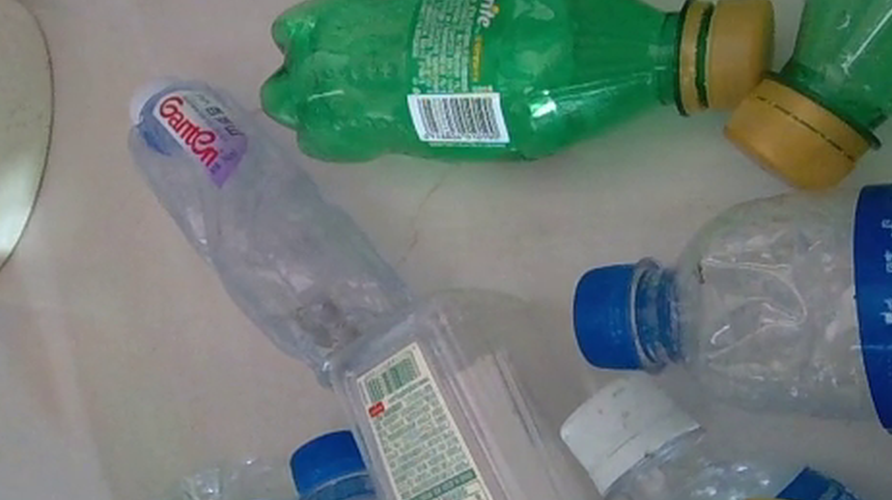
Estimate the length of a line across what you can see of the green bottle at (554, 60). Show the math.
Physical size ≈ 15.2 cm
Edges: (275, 73), (769, 51)
Apparent size = √((769 - 275)² + (73 - 51)²) = 494 px
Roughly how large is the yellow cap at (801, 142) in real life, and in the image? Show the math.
Physical size ≈ 2.9 cm
Edges: (743, 102), (846, 173)
Apparent size = √((846 - 743)² + (173 - 102)²) = 125 px
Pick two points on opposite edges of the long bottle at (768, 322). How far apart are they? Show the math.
Physical size ≈ 4.9 cm
Edges: (768, 199), (768, 410)
Apparent size = 410 - 199 = 211 px
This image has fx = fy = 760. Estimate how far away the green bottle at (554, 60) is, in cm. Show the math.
Depth = focal length × physical size / apparent size = 760 × 15.2 / 494 = 23.4 cm
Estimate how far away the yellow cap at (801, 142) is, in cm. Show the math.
Depth = focal length × physical size / apparent size = 760 × 2.9 / 125 = 17.6 cm
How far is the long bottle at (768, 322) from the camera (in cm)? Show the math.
Depth = focal length × physical size / apparent size = 760 × 4.9 / 211 = 17.6 cm
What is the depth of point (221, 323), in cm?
36.3
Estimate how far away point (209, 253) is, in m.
0.299
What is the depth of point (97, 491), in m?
0.412
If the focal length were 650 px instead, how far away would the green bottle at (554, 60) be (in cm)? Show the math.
Depth = focal length × physical size / apparent size = 650 × 15.2 / 494 = 20.0 cm
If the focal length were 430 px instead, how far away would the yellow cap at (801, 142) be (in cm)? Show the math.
Depth = focal length × physical size / apparent size = 430 × 2.9 / 125 = 10.0 cm
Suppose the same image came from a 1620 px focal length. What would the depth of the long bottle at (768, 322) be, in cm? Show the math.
Depth = focal length × physical size / apparent size = 1620 × 4.9 / 211 = 37.6 cm
